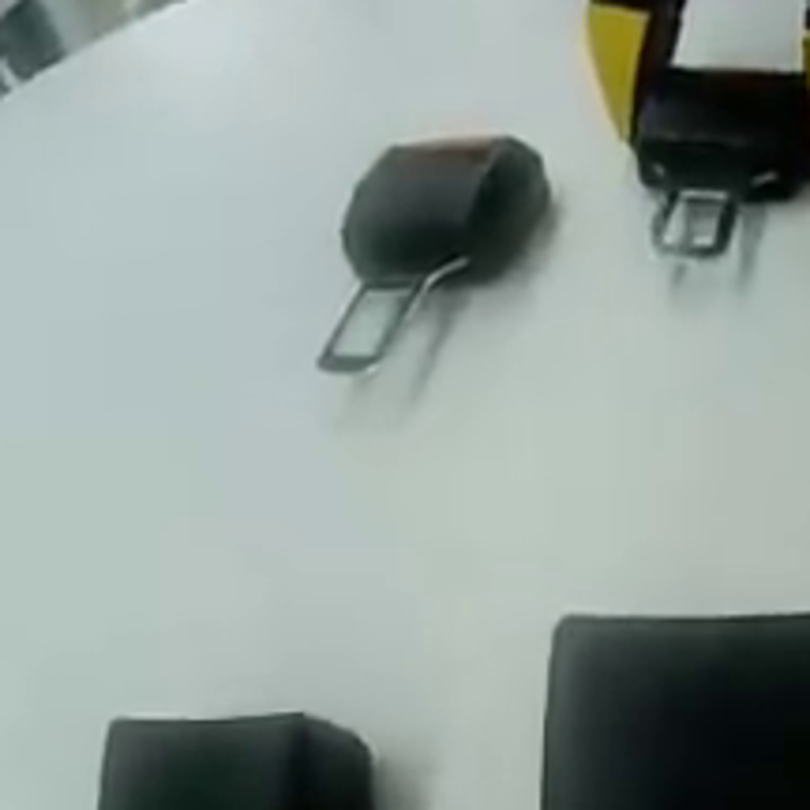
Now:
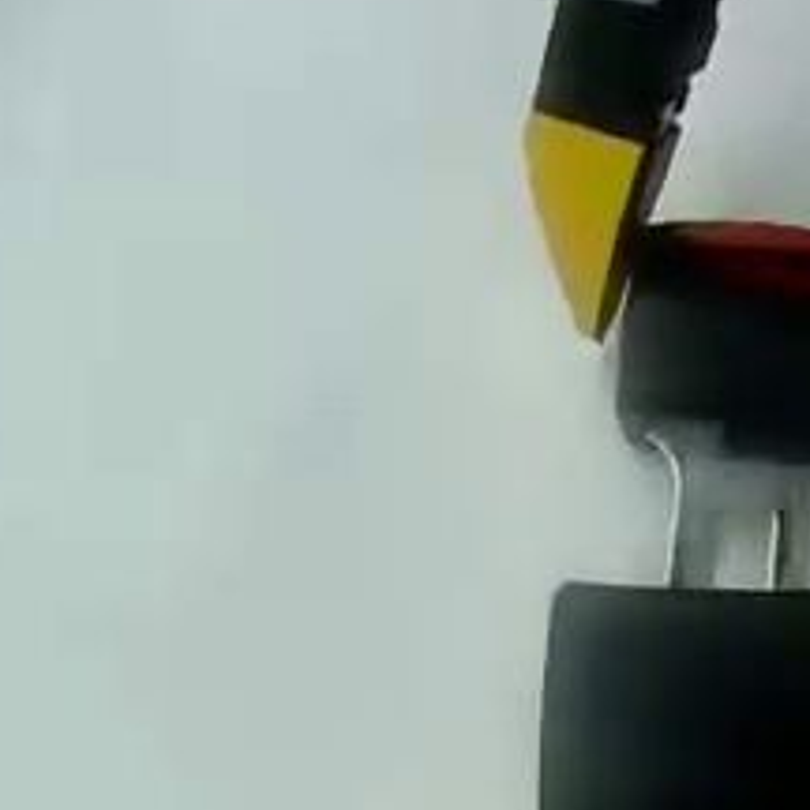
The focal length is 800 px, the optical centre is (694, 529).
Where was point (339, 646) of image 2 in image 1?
[57, 740]
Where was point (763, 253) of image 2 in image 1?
moved
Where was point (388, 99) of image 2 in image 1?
[156, 281]
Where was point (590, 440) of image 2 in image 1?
[223, 573]
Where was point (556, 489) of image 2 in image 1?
[196, 615]
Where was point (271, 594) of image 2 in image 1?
[24, 699]
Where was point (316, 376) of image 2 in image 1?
[68, 528]
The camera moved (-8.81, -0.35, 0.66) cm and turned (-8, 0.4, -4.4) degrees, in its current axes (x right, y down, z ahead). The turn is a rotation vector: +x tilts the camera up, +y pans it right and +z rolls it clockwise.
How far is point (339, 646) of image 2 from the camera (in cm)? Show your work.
Match in image 1: (57, 740)
Lens distortion: too large to triangulate
Estimated depth: about 13.6 cm
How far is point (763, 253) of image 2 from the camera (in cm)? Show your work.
Match in image 1: it moved, so can't triangulate
Estimated depth: about 14.0 cm
